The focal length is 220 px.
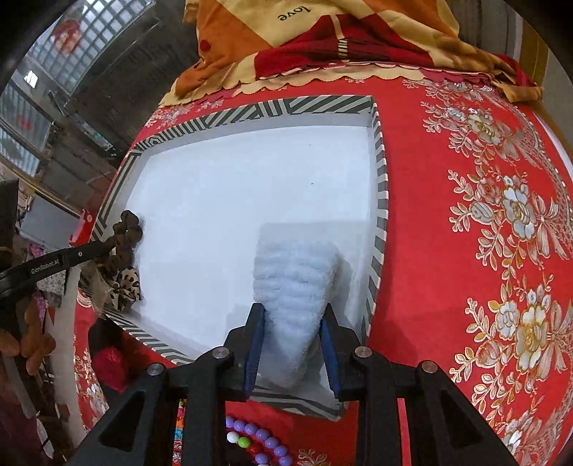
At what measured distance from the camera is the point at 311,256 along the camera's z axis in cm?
11.4

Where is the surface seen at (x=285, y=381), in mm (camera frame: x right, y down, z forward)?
(-1, 66, 101)

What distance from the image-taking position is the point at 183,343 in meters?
0.158

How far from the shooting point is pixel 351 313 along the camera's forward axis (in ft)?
0.428

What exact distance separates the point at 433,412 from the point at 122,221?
1.008 feet

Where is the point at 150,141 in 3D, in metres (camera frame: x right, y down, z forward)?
(-0.196, -0.161, 0.239)

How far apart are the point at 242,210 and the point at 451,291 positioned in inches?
6.74

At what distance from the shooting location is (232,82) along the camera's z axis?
0.269 m

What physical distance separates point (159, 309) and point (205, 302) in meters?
0.057

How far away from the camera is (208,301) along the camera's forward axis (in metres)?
0.162

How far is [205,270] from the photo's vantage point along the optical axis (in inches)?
6.74

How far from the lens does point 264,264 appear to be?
0.123 metres

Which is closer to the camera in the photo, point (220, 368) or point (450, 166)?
point (220, 368)

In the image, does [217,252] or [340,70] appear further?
[340,70]

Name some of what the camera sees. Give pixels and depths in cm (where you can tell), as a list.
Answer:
- folded orange blanket (322,32)
- pale blue fluffy scrunchie (292,283): 11.2 cm
- red velvet bow (110,363)
- purple bead bracelet (273,442)

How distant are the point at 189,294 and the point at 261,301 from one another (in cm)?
8.5

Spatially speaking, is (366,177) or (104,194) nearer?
(366,177)

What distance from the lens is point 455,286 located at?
11.7cm
